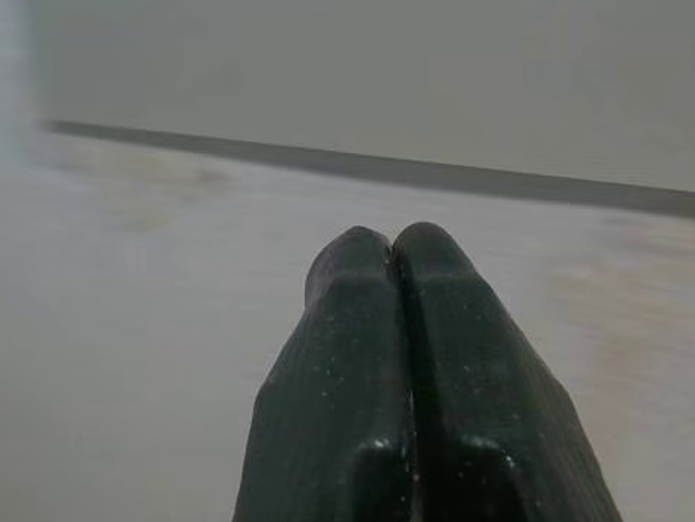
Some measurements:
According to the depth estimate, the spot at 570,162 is 8.3 in from the camera.
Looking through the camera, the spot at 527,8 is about 7.5 in away.
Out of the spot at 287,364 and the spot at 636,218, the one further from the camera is the spot at 636,218.
